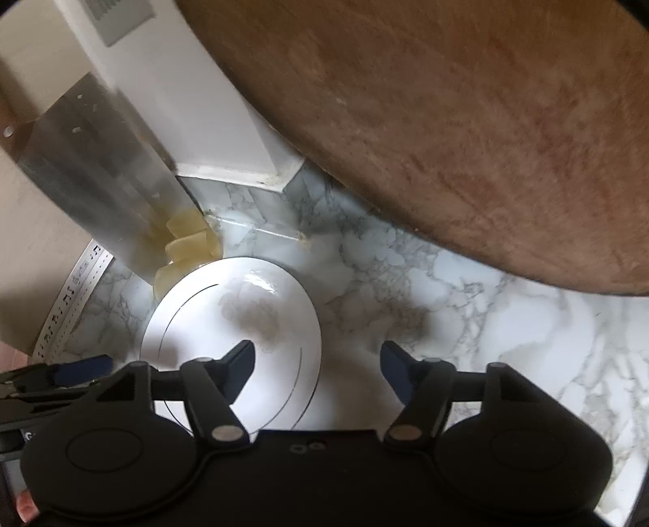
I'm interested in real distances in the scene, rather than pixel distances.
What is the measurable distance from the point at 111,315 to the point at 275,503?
0.285 m

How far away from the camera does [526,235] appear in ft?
0.474

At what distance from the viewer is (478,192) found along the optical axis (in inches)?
5.38

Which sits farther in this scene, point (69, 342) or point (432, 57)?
point (69, 342)

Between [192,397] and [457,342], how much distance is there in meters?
0.163

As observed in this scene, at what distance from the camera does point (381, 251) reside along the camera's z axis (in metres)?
0.224

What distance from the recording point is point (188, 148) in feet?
0.733

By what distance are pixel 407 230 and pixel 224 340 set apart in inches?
6.47

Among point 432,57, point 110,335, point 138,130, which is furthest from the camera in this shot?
point 110,335

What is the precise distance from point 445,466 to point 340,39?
137 mm

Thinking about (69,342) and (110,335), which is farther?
(110,335)

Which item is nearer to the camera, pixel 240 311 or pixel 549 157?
pixel 549 157

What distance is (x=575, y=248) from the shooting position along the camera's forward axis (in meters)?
0.129

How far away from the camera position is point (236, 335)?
0.220 metres

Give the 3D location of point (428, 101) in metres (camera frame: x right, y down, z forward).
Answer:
(0.045, -0.072, 0.104)

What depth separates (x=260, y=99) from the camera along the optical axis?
137 mm

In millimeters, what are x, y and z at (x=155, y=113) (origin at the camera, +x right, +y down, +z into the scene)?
(-132, -132, 193)

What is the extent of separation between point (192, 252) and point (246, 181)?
8.0 centimetres

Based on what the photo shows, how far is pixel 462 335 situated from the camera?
0.586ft

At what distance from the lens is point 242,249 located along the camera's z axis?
0.261 meters

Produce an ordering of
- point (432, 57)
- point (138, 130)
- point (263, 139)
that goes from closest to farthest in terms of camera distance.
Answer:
point (432, 57), point (263, 139), point (138, 130)

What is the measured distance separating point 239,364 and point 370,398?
0.098 metres

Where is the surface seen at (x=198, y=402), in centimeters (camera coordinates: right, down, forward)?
(-3.1, 3.2, 6.8)
